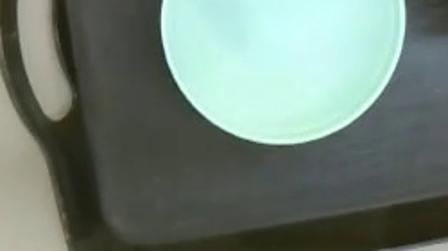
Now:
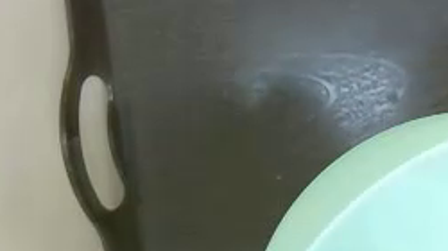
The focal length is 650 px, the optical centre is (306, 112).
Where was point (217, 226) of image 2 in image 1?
[183, 139]
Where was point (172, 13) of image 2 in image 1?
out of view
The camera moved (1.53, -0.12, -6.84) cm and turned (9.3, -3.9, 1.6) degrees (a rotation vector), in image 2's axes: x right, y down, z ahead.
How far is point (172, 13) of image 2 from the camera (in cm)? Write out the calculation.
In image 1: out of view, so can't triangulate
Estimated depth ~ 40.8 cm
